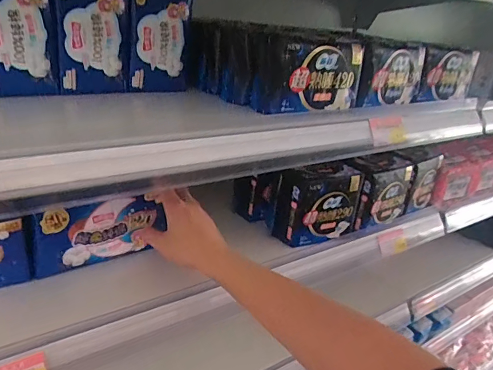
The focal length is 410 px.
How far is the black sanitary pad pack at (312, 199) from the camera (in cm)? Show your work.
Edges: (276, 205), (357, 205)
Real size: about 12.5 cm
Apparent size = 357 - 276 = 81 px
Distance from the camera = focal length * real size / apparent size = 410 * 12.5 / 81 = 63.3 cm
